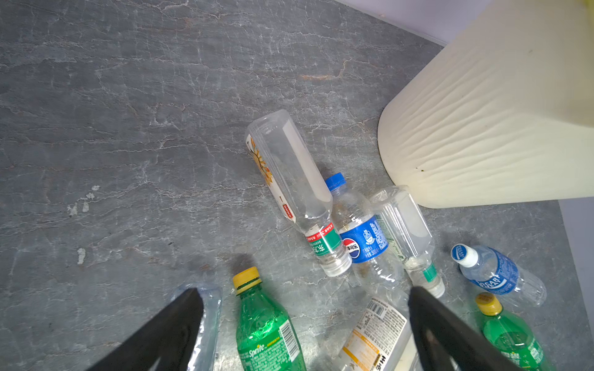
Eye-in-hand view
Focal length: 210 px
(1) What is the separation between the fingertips and the yellow cap seen at (248, 277)?
A: 166 mm
B: 39 mm
C: 80 mm
D: 19 mm
Solution: A
(2) Forward distance along the gripper's pointing direction, fingertips to the white-capped blue-labelled bottle seen at (489, 269)?
A: 171 mm
B: 102 mm
Solution: A
(3) Where's the green bottle seen at (269, 348) relative to you, gripper frame, all three ways?
A: right by 30 mm / down by 141 mm / forward by 55 mm
B: left by 30 mm / up by 141 mm / forward by 55 mm
C: left by 30 mm / down by 141 mm / forward by 55 mm
D: right by 30 mm / up by 141 mm / forward by 55 mm
Solution: C
